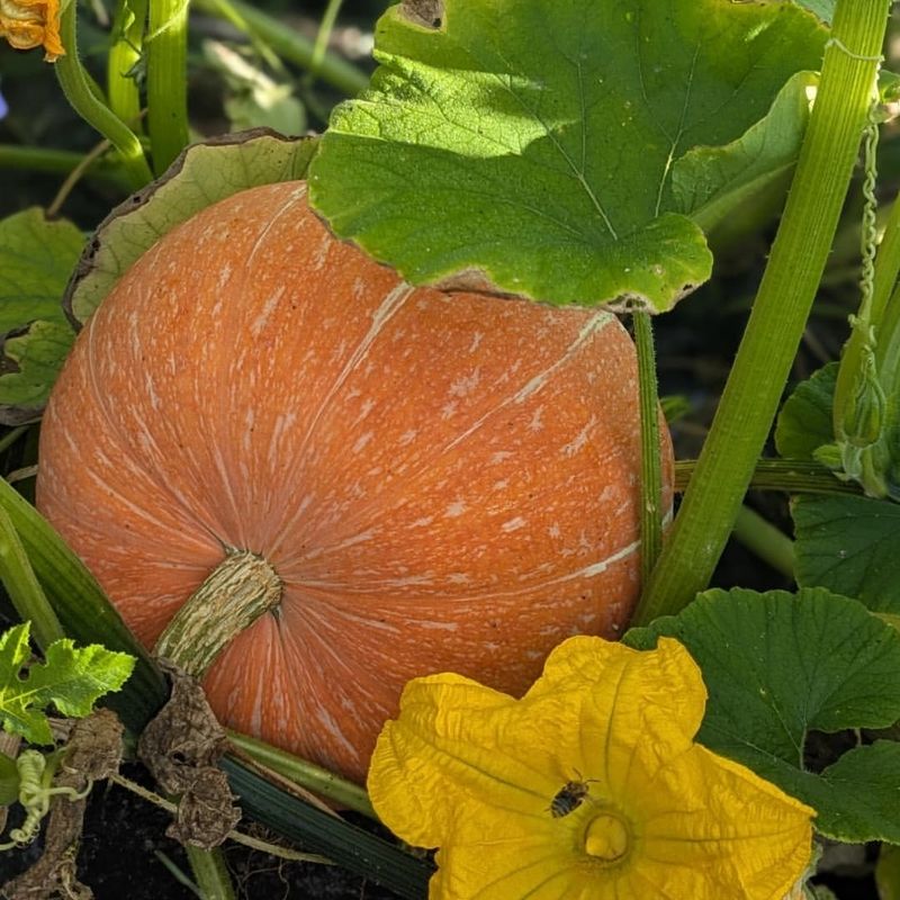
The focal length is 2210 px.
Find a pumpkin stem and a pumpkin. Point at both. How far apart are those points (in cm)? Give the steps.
Pumpkin stem: pixel (219, 611), depth ≈ 85.8 cm
Pumpkin: pixel (343, 470), depth ≈ 84.2 cm
Offset across the image ≈ 7.3 cm
Depth offset = 85.8 − 84.2 = 1.6 cm
Total distance = √(offset across the image² + depth offset²) = √(7.3² + 1.6²) = 7.5 cm
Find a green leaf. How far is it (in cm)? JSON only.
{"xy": [180, 203], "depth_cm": 94.7}
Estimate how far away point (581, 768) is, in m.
0.81
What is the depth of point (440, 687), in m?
0.79
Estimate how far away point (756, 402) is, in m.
0.84
